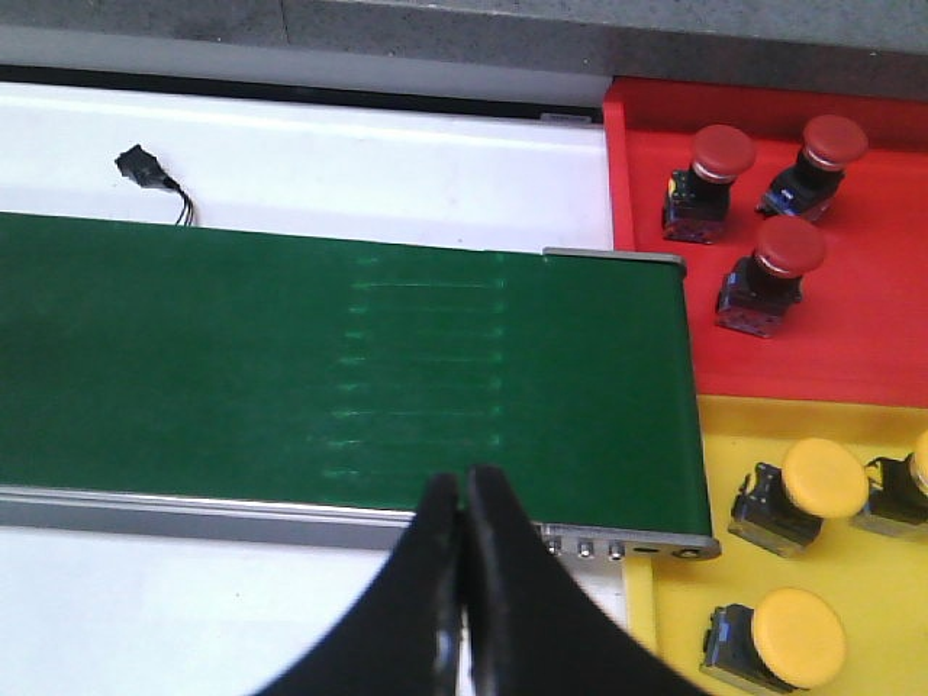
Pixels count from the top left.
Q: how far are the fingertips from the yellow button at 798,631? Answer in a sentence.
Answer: The yellow button at 798,631 lies roughly 232 millimetres from the fingertips.
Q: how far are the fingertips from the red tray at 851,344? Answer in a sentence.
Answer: The red tray at 851,344 lies roughly 406 millimetres from the fingertips.
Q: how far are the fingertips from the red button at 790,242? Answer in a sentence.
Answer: The red button at 790,242 lies roughly 334 millimetres from the fingertips.
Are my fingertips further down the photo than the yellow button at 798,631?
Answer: No.
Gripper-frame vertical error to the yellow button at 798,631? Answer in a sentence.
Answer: The gripper's vertical error to the yellow button at 798,631, expressed in its own frame, is 142 millimetres down.
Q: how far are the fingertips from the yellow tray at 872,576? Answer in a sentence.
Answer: The yellow tray at 872,576 lies roughly 343 millimetres from the fingertips.
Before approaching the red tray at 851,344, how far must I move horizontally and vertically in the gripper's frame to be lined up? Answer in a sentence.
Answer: In the tool frame, pointing the fingers straight at the red tray at 851,344 calls for a shift of 242 millimetres right and 92 millimetres down.
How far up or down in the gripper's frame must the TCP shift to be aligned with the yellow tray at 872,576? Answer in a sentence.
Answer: The up/down offset of the yellow tray at 872,576 from the tool axis, in the gripper's frame, is 178 millimetres down.
